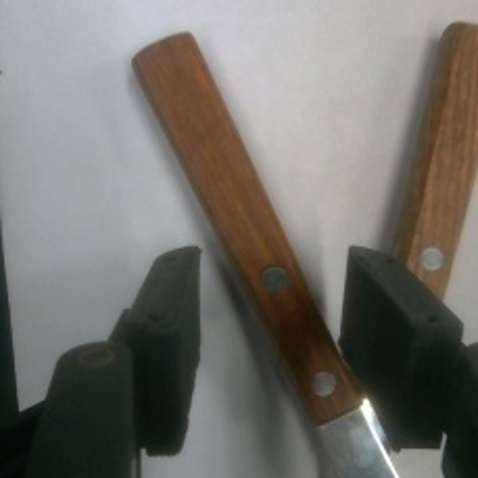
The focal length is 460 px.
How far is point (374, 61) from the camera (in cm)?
12.1
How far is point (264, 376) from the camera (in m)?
0.121
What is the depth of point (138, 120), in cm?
11.6
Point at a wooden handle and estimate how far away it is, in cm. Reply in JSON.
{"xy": [172, 69], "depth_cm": 10.6}
